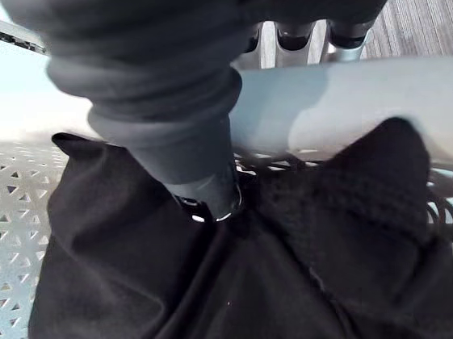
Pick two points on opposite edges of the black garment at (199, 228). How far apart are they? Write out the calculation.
Real span ≈ 14.5 cm
Edges: (52, 228), (429, 228)
Apparent span = 429 − 52 = 377 px
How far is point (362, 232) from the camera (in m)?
0.070
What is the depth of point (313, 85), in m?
0.084
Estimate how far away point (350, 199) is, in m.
0.070
